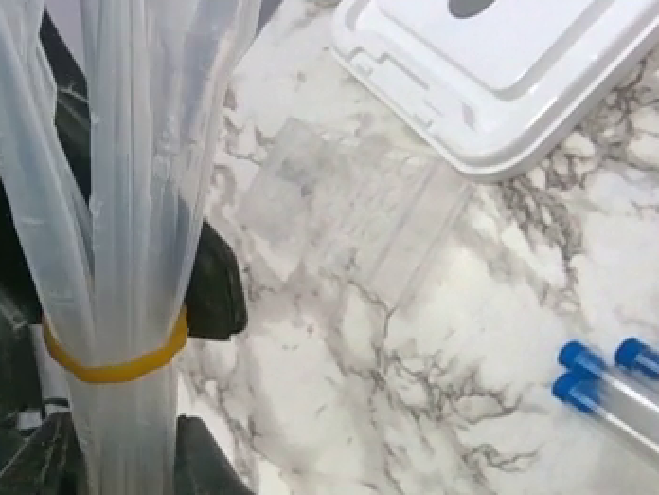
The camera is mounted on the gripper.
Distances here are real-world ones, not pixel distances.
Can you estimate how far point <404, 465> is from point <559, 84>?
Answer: approximately 0.203 m
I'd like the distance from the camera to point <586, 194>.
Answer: approximately 0.426 m
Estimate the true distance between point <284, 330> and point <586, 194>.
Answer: approximately 0.188 m
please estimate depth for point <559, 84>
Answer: approximately 0.443 m
